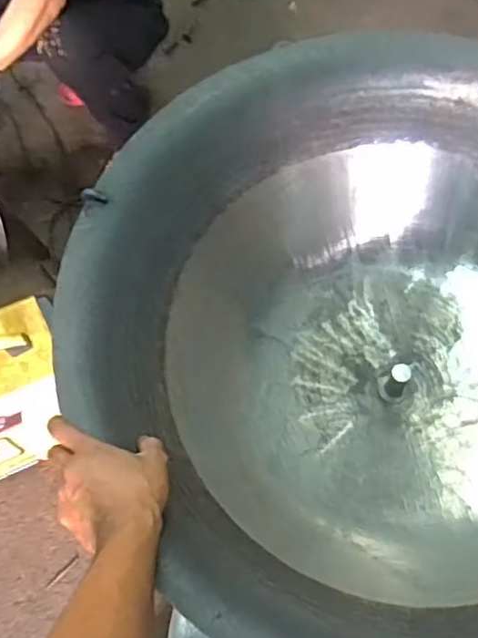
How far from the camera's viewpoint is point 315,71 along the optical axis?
79.3 cm

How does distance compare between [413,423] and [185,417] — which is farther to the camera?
[413,423]

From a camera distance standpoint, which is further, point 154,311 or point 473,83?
point 473,83

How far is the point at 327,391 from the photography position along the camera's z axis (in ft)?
2.65

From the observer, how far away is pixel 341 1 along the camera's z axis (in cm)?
225.9

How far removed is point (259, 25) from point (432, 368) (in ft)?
5.20

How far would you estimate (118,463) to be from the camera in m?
0.51

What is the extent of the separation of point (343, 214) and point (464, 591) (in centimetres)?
51.0

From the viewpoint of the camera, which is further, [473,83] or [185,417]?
[473,83]

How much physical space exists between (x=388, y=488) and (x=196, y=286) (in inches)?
13.86

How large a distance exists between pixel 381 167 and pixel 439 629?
591 millimetres

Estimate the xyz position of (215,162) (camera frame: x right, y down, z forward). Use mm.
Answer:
(-24, -177, 768)

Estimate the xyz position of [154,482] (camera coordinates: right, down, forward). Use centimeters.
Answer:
(-7.2, 14.3, 50.5)

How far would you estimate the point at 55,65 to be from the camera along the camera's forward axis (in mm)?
1418

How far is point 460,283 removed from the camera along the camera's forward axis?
2.796 feet

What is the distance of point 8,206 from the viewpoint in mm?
1704

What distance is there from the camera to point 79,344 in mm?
617

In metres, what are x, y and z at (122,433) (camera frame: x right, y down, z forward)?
(-0.114, 0.117, 0.595)

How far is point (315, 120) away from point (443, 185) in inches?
7.84

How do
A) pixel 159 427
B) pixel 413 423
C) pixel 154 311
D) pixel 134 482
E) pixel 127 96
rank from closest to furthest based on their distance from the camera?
pixel 134 482 < pixel 159 427 < pixel 154 311 < pixel 413 423 < pixel 127 96

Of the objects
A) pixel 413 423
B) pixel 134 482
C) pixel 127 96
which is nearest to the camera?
pixel 134 482

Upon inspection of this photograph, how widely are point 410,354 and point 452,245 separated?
0.17m

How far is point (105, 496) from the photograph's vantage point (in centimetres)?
49.6
